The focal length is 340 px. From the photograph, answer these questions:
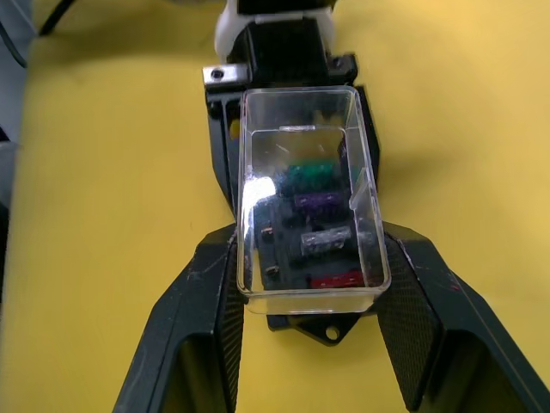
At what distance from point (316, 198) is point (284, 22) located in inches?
4.04

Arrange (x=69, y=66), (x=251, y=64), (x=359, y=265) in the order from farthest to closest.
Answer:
1. (x=69, y=66)
2. (x=251, y=64)
3. (x=359, y=265)

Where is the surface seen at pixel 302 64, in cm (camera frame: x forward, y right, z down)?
(15.8, 1.2, -6.5)

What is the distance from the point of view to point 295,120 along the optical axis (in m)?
0.118

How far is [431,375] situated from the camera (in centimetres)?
6.3

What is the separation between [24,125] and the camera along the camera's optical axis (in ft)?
0.625

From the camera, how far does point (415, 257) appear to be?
0.072m

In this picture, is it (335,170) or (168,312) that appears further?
(335,170)

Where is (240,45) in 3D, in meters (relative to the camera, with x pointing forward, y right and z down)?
(0.165, -0.018, -0.078)

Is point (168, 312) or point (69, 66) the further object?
point (69, 66)

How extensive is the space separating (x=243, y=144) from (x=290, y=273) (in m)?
0.042

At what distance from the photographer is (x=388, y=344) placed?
0.082 meters

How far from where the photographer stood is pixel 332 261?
0.098 m

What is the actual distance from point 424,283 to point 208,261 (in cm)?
4.4

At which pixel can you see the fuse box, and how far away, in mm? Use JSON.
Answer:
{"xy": [326, 324], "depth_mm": 114}

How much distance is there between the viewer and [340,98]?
0.372 ft

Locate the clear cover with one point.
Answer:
(308, 188)

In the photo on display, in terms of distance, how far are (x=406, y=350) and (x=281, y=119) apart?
0.263 feet

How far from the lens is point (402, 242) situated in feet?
0.254
